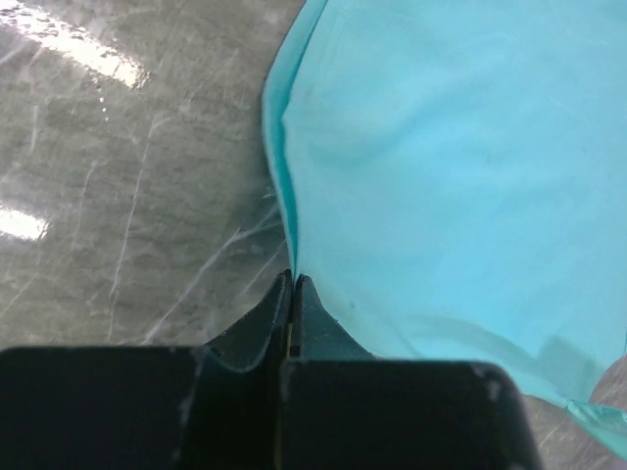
the point at (256, 112) distance to camera: 0.21 m
depth of the point at (530, 161): 0.33 m
the point at (183, 82) / the point at (428, 173) distance: 0.18 m
the point at (452, 140) ↔ the point at (256, 112) distance: 0.15 m
camera range to the point at (59, 104): 0.17 m
